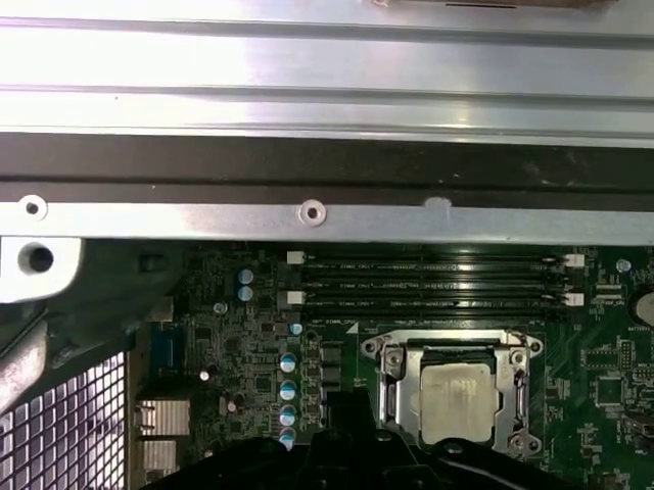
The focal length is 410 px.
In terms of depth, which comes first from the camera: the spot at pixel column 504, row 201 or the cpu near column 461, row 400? That's the spot at pixel column 504, row 201.
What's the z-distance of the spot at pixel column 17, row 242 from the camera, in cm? Depth: 7.3 cm.
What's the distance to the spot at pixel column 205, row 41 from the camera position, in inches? Around 9.6 in.
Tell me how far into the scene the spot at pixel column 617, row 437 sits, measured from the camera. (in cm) Maybe 23.0 cm.
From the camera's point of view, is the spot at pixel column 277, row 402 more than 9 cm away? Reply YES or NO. YES
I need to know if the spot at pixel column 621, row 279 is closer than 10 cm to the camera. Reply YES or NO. NO
